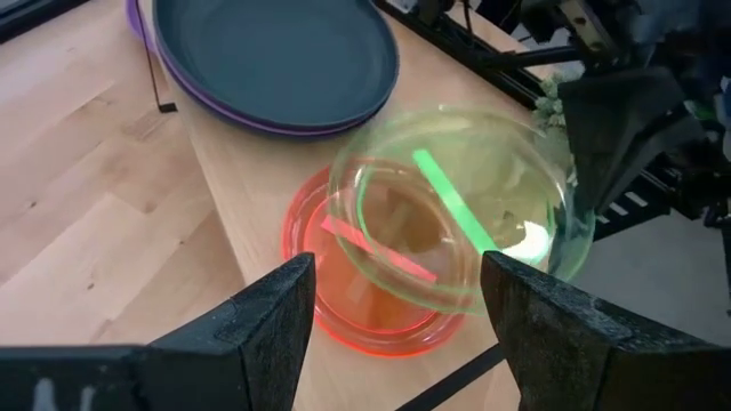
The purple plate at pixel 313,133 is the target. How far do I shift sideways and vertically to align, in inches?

2.1 inches left and 0.5 inches up should do it.

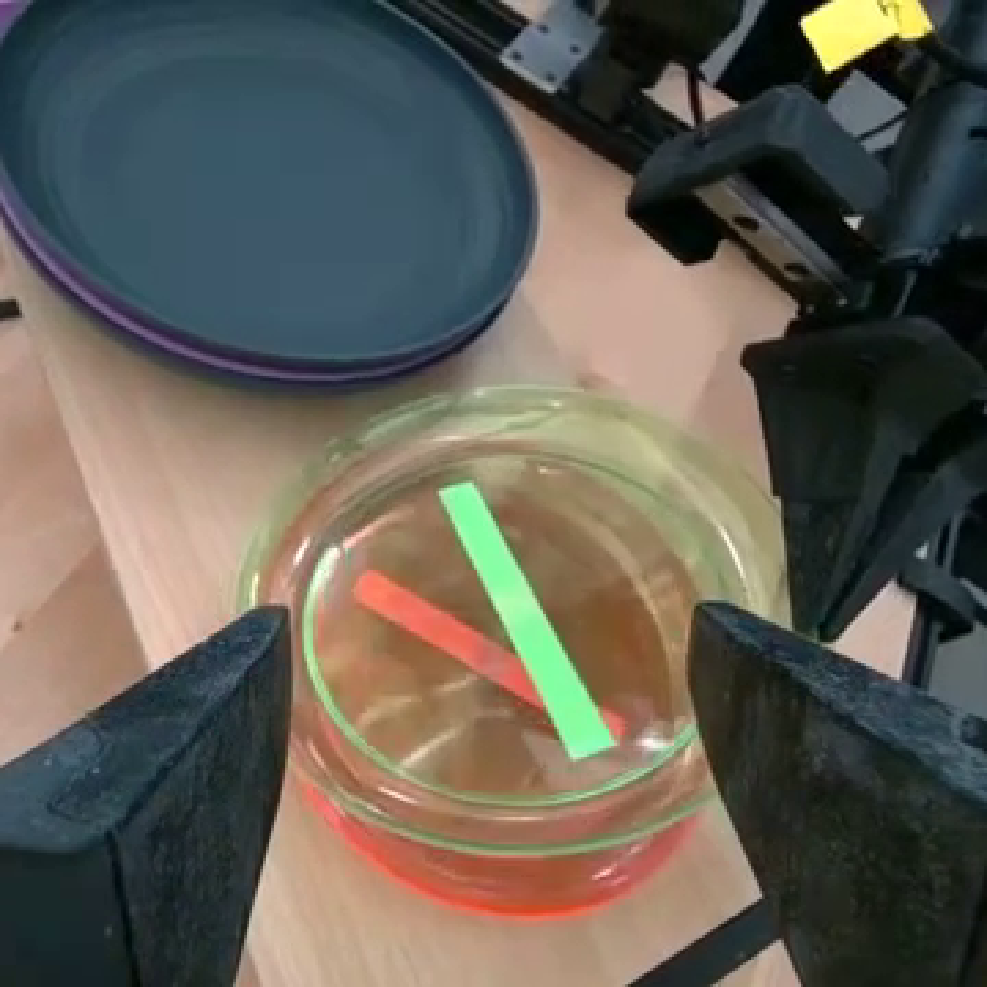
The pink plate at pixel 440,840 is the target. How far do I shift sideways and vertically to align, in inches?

0.2 inches left and 4.9 inches down should do it.

